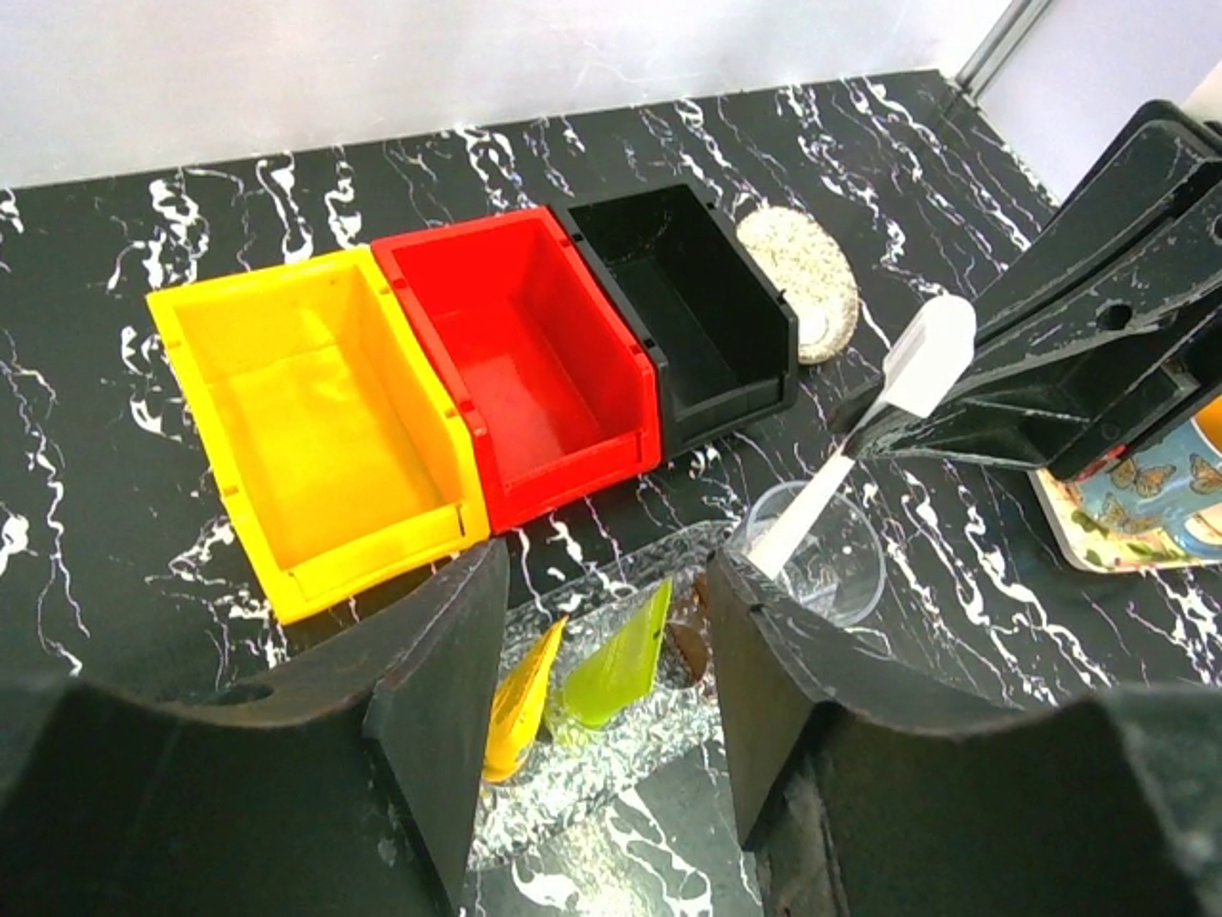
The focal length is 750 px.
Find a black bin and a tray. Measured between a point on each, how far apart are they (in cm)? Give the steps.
Black bin: pixel (715, 325), depth ~ 56.4 cm
Tray: pixel (337, 440), depth ~ 45.7 cm
Gap across the image ~ 26.3 cm
Depth gap = 56.4 - 45.7 = 10.7 cm
Straight-line distance = sqrt(gap across the image**2 + depth gap**2) = sqrt(26.3**2 + 10.7**2) = 28.4 cm
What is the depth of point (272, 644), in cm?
39.5
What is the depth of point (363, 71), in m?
0.531
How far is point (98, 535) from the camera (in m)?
0.397
